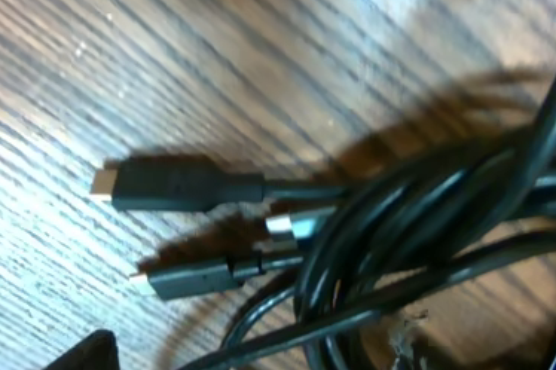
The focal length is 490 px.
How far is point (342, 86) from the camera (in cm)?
11.1
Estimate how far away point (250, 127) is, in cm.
11.5
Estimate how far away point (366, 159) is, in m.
0.117
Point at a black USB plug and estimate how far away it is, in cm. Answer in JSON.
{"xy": [177, 185], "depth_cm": 11.3}
